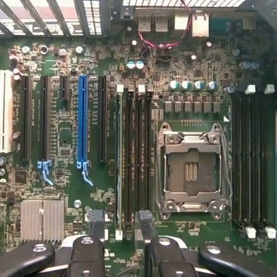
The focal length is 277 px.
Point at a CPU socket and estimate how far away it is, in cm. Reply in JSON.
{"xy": [193, 168], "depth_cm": 29.6}
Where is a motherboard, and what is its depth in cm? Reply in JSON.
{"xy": [115, 60], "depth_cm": 30.1}
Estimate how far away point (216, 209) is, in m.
0.29
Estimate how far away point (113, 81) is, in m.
0.30
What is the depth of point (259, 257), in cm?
29.3
